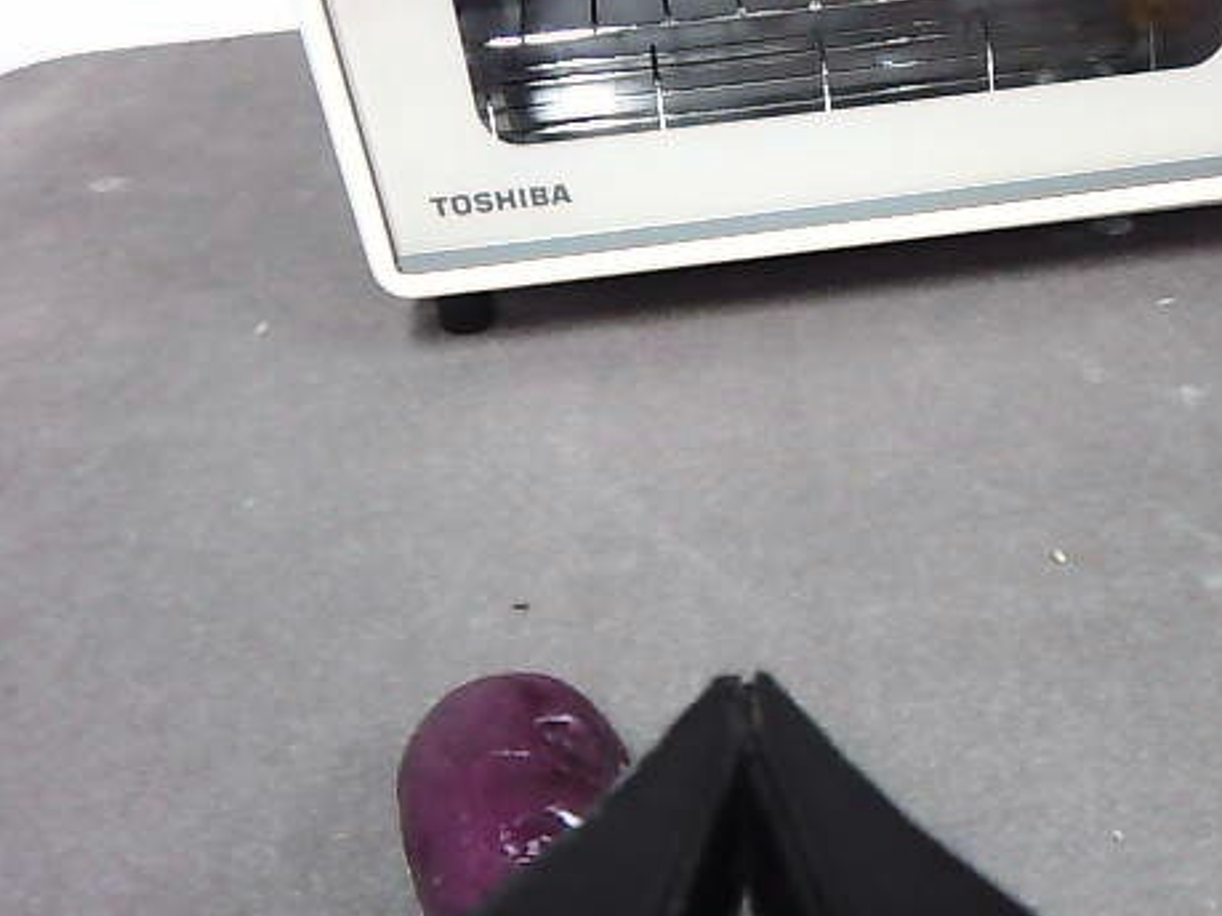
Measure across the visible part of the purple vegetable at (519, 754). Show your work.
Real span ~ 4.0 cm
Endpoints: (405, 845), (587, 701)
Apparent span = sqrt((587 - 405)**2 + (845 - 701)**2) = 232 px
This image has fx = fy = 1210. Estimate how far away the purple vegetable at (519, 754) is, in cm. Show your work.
Depth = focal length * real span / apparent span = 1210 * 4.0 / 232 = 20.9 cm
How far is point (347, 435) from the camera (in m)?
0.372
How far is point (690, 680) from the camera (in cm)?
27.7
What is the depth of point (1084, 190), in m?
0.378
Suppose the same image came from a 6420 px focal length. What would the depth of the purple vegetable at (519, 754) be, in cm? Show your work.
Depth = focal length * real span / apparent span = 6420 * 4.0 / 232 = 110.7 cm
